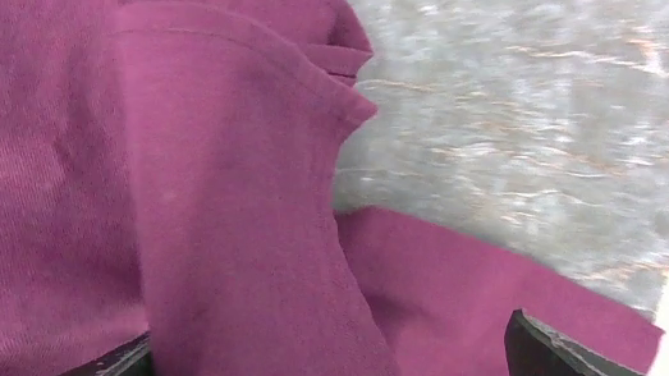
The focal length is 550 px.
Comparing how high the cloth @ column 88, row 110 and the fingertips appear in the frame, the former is higher.
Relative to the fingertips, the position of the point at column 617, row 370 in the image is lower.
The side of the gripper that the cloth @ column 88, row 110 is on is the left.
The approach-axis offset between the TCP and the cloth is 0.071m.
